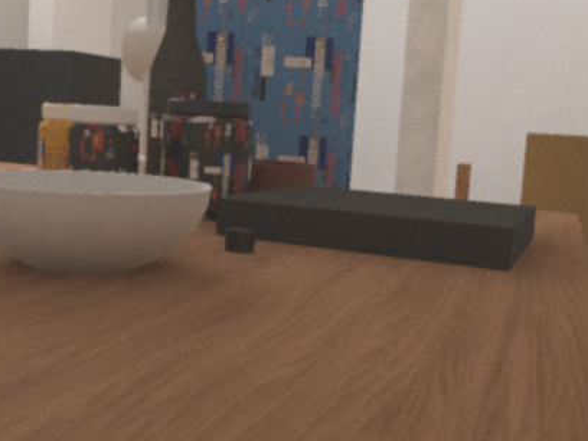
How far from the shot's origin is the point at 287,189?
76.7 cm

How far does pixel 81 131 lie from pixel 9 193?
25.7 centimetres

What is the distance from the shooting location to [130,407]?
10.51 inches

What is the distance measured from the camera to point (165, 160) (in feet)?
2.452

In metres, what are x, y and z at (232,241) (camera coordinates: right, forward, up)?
(-0.043, 0.578, -0.015)

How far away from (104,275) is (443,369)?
0.214m

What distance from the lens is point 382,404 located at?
0.954 feet

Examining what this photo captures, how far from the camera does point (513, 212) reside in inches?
27.08

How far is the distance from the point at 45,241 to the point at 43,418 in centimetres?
19.9

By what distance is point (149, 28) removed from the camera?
1.043 m

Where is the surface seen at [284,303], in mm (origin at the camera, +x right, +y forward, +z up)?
(-5, 434, -43)

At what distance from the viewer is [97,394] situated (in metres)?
0.276

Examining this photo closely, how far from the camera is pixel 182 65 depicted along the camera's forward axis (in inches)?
32.47

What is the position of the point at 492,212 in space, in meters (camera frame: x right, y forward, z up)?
(0.157, 0.676, 0.007)

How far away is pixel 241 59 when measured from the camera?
922mm
